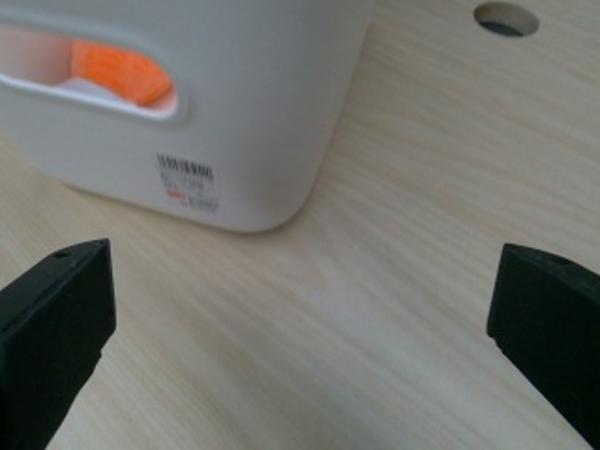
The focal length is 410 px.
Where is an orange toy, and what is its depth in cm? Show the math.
Location: (115, 68)
Edges: (74, 50), (166, 91)
Apparent span = √((166 − 74)² + (91 − 50)²) = 101 px
Physical span ≈ 5.7 cm
Depth = focal length × physical span / apparent span = 410 × 5.7 / 101 = 23.1 cm
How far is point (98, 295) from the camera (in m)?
0.083
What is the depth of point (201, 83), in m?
0.128
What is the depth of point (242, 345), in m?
0.192
